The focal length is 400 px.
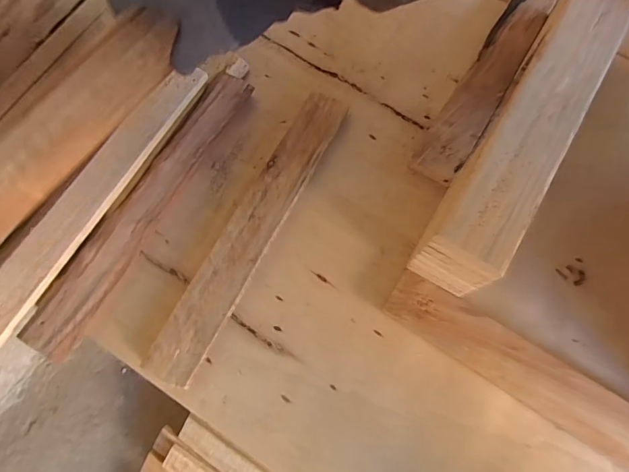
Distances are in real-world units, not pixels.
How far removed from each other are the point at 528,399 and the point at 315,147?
32.2 centimetres

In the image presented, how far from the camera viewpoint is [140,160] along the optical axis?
42.4 cm

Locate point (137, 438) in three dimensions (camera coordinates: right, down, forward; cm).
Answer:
(-40.7, 46.4, 91.2)

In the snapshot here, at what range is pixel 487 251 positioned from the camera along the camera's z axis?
30.3 cm

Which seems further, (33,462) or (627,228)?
(33,462)

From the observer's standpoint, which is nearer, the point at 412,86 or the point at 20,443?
the point at 412,86

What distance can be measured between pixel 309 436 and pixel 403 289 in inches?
6.33

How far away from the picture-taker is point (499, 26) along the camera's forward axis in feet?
1.61

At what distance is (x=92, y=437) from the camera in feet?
2.96

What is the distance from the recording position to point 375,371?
0.38m

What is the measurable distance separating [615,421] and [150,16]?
52.5 cm

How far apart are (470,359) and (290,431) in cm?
17.9

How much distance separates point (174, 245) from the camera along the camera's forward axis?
0.43m

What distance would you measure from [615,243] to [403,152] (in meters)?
0.24

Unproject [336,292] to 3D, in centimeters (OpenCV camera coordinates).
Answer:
(2.2, 5.8, 41.0)

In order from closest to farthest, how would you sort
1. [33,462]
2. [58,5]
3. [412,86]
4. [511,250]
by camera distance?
1. [511,250]
2. [58,5]
3. [412,86]
4. [33,462]

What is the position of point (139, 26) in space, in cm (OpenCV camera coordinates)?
(-14.3, -17.2, 32.7)

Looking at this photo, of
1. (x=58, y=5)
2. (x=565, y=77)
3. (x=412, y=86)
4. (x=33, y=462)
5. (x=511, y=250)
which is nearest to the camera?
(x=511, y=250)

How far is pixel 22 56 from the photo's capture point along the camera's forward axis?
38.7cm

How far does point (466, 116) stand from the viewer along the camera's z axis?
1.501 ft

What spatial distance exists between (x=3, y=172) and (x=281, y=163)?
0.24 metres

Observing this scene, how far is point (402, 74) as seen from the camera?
497mm
